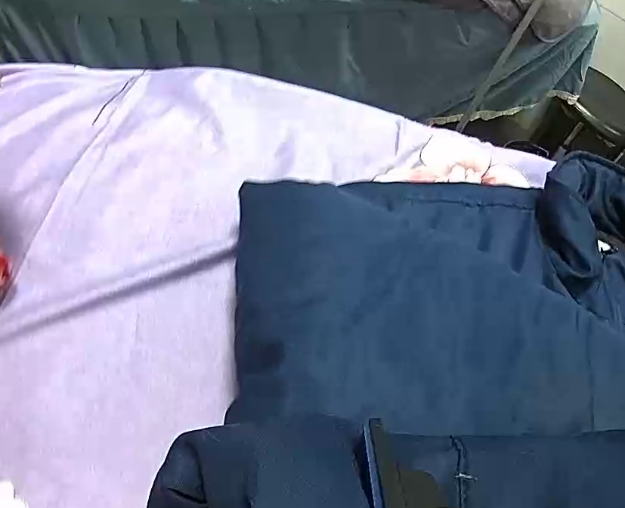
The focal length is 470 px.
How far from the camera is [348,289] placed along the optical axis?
0.775ft

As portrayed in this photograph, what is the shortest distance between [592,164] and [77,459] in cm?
46.8

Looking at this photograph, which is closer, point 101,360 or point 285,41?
point 101,360

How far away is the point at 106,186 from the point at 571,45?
835mm

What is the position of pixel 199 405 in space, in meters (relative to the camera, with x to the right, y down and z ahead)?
(-0.066, 0.085, 0.250)

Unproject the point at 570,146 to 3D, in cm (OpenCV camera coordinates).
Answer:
(72.3, -32.8, 114.8)

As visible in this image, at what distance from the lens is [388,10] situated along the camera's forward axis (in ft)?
2.30

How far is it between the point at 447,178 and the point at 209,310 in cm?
22.0

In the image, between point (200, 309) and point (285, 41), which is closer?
point (200, 309)

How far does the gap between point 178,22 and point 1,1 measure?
1.843ft

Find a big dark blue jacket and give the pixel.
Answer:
(476, 320)

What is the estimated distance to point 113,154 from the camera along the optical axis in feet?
1.13

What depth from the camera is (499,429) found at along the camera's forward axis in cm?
20.8

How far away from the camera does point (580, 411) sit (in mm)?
211

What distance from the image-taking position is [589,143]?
1.10 meters

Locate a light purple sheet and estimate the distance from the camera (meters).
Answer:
(98, 229), 0.302 meters

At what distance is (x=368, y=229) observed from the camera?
0.842 feet

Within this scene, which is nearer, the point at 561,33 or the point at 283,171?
the point at 283,171

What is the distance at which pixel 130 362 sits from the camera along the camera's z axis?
257 millimetres
